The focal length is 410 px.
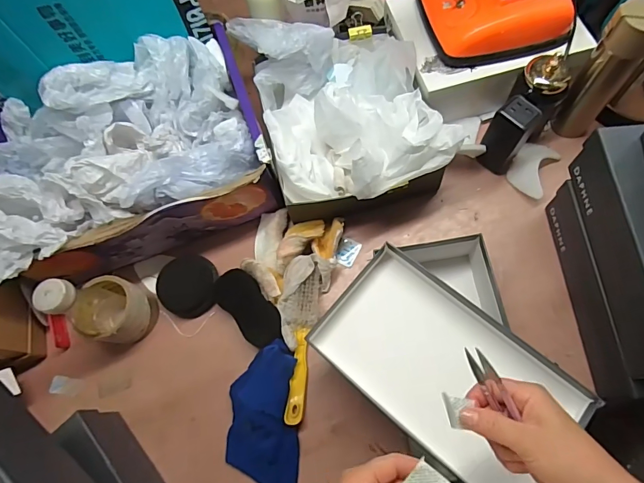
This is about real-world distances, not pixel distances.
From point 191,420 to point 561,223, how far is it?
0.617m

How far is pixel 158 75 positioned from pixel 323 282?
1.334 feet

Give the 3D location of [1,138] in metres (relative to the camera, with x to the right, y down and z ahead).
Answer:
(-0.514, -0.167, 0.692)

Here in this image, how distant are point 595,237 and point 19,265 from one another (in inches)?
29.84

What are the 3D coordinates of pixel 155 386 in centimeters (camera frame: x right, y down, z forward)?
(-24.1, 21.1, 62.8)

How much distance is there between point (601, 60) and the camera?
0.557 metres

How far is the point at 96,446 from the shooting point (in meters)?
0.534

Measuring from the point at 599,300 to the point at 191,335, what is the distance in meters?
0.582

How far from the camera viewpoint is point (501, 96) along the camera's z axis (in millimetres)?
686

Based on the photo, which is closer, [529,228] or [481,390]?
[481,390]

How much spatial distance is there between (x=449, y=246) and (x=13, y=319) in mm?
660

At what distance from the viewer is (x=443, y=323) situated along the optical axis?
0.537 meters

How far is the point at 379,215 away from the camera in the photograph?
2.251 ft

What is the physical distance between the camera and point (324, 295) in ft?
2.150

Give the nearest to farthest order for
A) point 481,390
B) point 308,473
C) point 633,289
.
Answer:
1. point 481,390
2. point 633,289
3. point 308,473

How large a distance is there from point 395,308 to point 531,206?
306 millimetres

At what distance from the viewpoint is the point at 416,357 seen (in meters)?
0.531

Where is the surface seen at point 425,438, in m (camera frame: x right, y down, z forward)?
(0.123, 0.231, 0.487)

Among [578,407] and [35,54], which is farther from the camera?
[35,54]

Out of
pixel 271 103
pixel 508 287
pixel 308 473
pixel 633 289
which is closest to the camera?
pixel 633 289

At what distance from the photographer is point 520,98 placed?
23.25 inches

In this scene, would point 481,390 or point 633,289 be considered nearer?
point 481,390

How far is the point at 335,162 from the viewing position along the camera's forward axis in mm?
662
